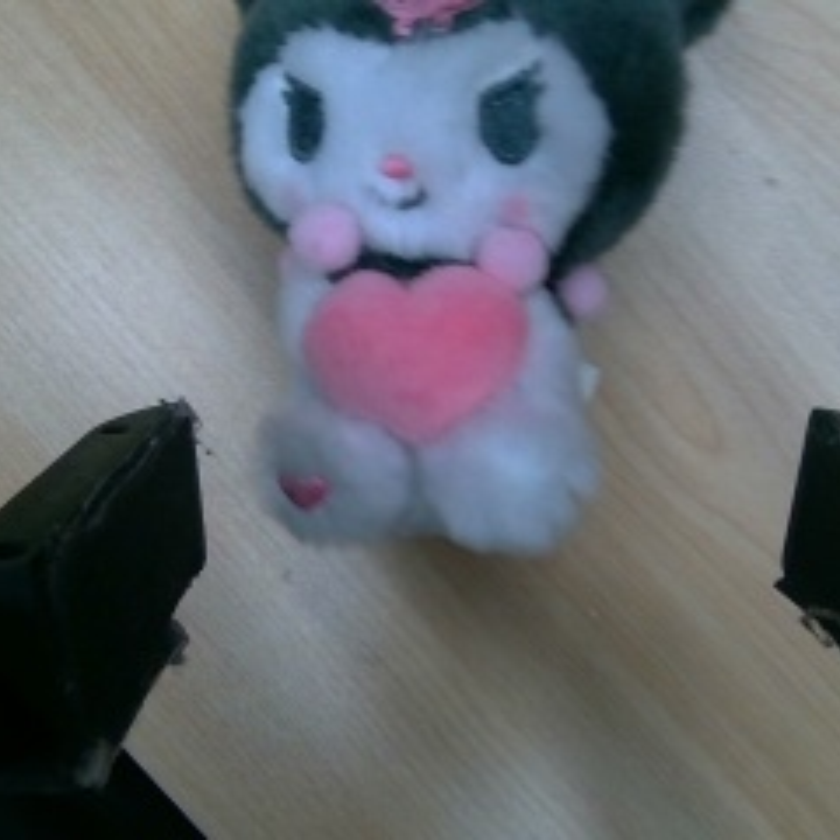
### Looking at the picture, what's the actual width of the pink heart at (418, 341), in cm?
roughly 2.8 centimetres

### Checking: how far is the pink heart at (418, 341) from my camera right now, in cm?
The camera is 10.2 centimetres from the pink heart at (418, 341).

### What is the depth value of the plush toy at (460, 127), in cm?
It's about 10.6 centimetres away.

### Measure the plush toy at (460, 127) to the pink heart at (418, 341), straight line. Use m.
Roughly 0.031 metres.

